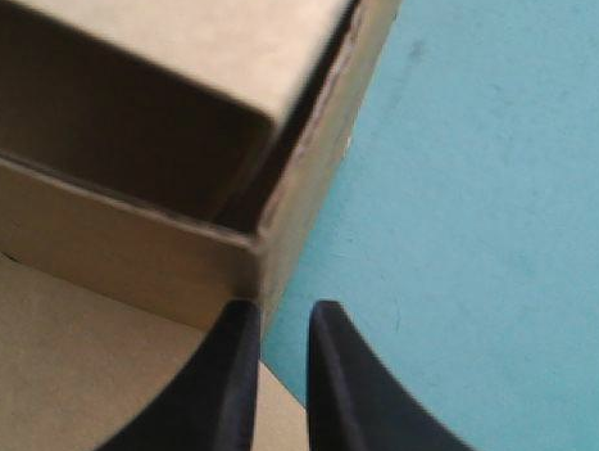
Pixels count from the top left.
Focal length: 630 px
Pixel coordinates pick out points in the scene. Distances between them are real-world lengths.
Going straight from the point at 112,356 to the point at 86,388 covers 0.5 inches.
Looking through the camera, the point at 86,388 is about 9.2 inches away.
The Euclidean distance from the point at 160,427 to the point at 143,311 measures 6.7 inches.
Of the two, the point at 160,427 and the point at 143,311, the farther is the point at 143,311.
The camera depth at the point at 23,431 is 9.0 inches.
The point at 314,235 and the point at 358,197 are 1.0 inches apart.
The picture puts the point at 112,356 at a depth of 9.3 inches.
